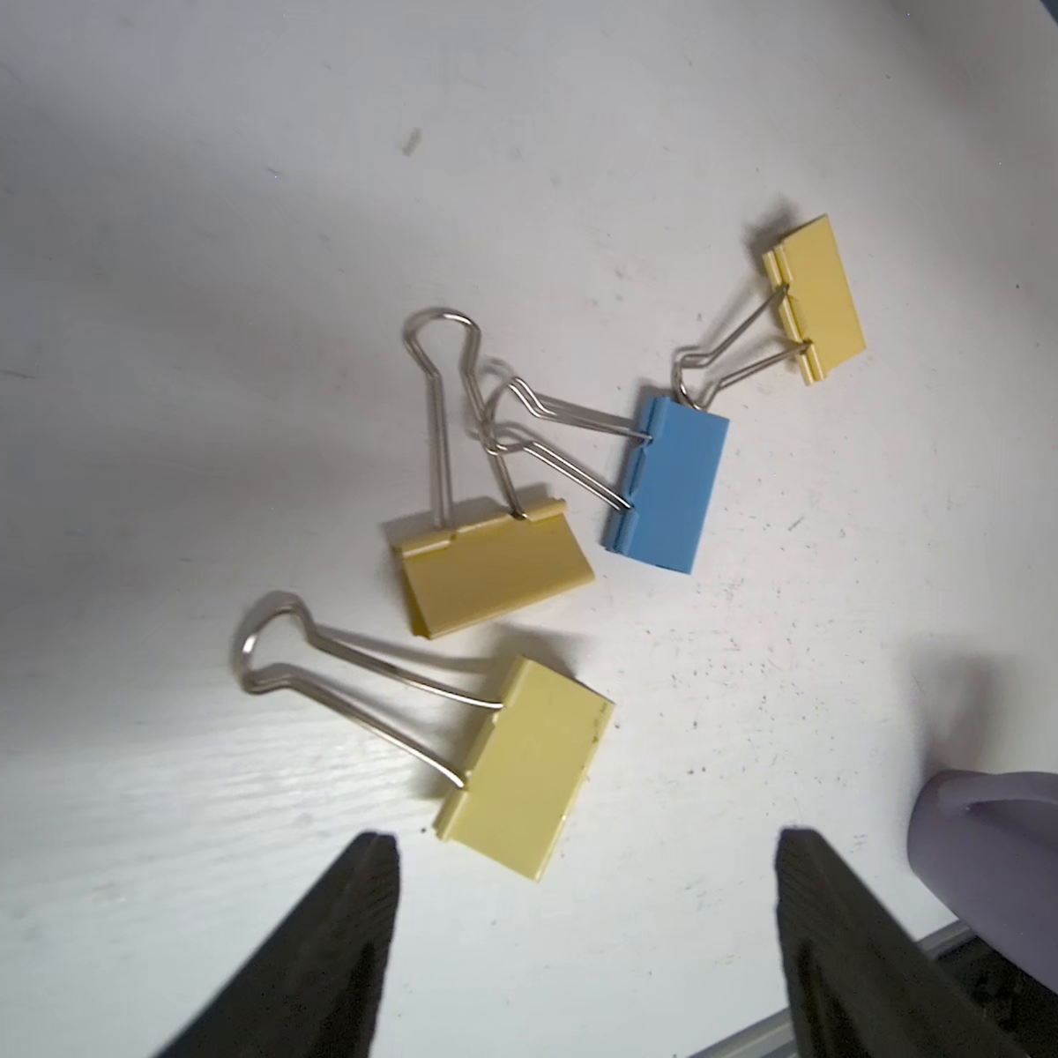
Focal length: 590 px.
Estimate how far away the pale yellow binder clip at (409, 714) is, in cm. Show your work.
Physical span: about 9.8 cm
Edge pixels: (237, 638), (577, 790)
Span in pixels = sqrt((577 - 237)^2 + (790 - 638)^2) = 372 px
Depth = focal length * physical span / span in pixels = 590 * 9.8 / 372 = 15.5 cm
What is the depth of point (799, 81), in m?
0.23
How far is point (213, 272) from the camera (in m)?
0.14
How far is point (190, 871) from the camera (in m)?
0.14
